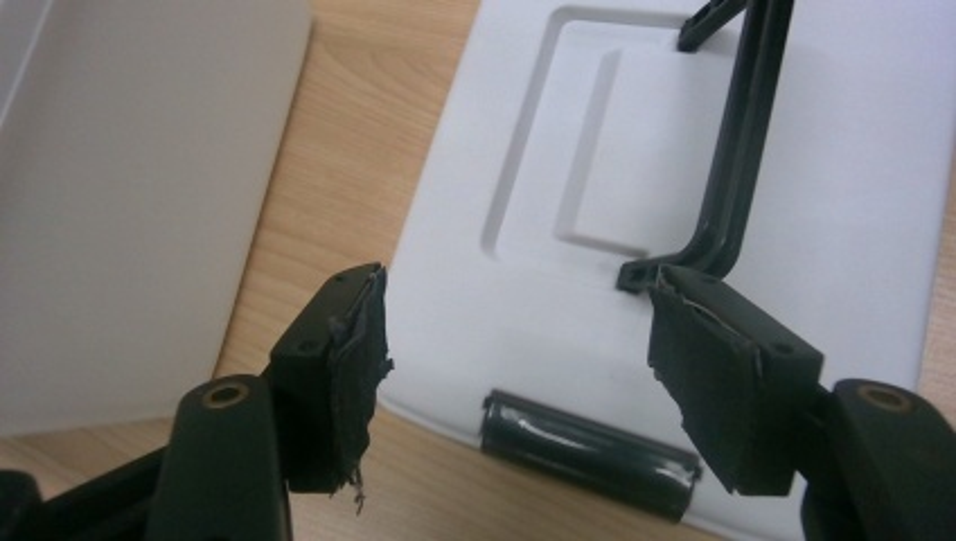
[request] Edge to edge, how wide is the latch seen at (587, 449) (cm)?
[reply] roughly 2.1 cm
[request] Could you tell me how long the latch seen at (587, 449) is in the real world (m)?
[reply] roughly 0.069 m
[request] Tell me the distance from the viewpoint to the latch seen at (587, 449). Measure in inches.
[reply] roughly 6.2 in
